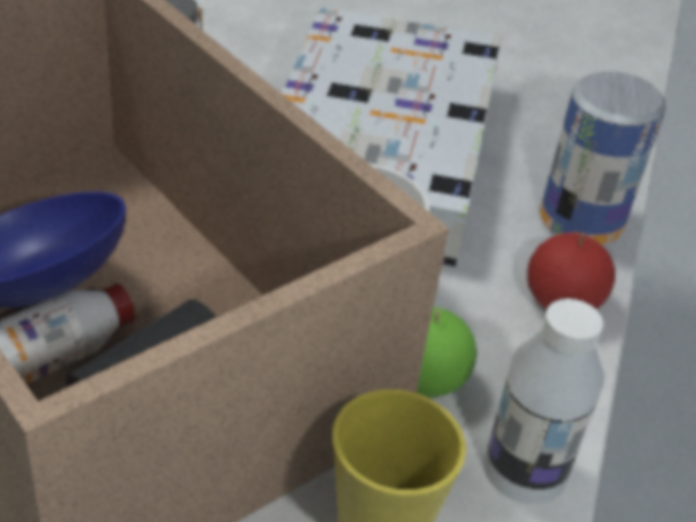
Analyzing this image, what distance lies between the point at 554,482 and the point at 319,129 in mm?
257

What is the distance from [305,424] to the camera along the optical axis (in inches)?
25.44

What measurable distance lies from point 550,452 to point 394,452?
0.09 metres

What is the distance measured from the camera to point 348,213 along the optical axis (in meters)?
0.67

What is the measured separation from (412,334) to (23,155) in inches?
15.04

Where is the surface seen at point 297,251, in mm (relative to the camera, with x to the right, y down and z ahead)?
(-34, -6, 738)

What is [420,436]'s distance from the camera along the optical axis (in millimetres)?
648

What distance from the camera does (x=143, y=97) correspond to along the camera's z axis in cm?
83.9

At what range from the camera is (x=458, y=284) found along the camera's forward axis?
0.84 m

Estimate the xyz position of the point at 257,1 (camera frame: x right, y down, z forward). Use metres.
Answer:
(-0.093, -0.267, 1.126)

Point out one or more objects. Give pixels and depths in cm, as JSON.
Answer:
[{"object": "cup", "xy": [396, 458], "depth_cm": 66.4}, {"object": "bottle", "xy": [61, 330], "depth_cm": 70.5}, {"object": "can", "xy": [602, 155], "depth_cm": 82.2}]

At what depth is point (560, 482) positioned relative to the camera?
0.69 m

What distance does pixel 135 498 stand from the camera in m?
0.58

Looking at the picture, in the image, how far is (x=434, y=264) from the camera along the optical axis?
632mm
